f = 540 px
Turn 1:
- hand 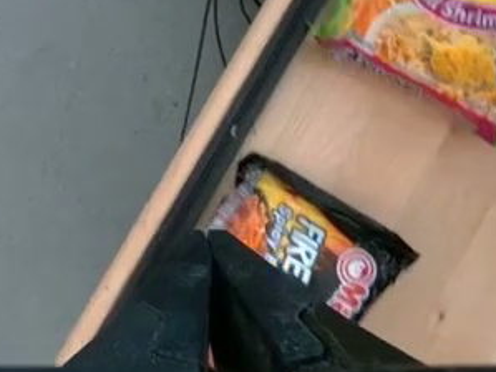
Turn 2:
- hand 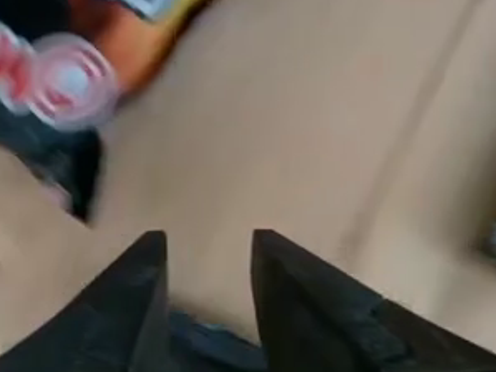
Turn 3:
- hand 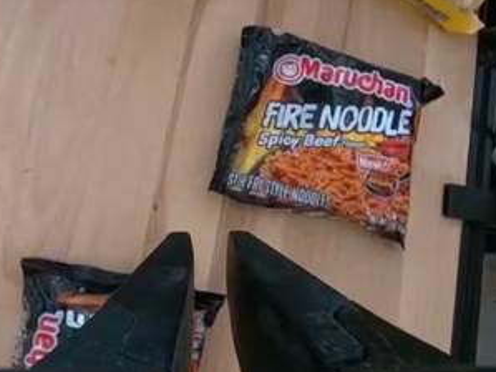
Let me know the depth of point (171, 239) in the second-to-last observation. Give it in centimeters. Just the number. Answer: 18.1
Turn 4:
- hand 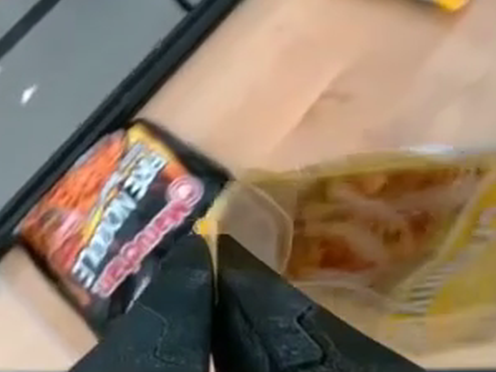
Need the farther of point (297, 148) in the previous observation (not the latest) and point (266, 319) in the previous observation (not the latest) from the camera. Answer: point (297, 148) in the previous observation (not the latest)
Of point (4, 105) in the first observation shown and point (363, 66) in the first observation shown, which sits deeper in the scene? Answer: point (4, 105) in the first observation shown
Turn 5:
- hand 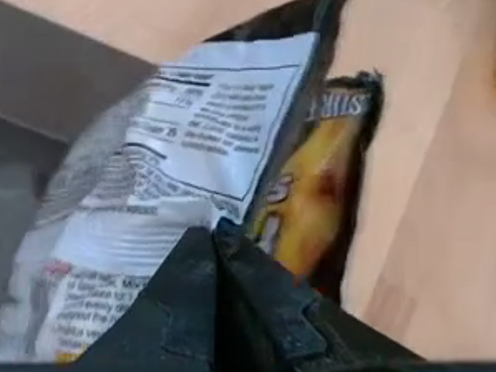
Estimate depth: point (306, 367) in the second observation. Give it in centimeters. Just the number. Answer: 8.0
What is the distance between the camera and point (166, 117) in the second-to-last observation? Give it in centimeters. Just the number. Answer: 43.0
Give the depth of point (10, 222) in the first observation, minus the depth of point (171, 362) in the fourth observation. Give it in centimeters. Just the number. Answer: 110.6
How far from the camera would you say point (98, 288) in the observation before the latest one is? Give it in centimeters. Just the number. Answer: 34.4
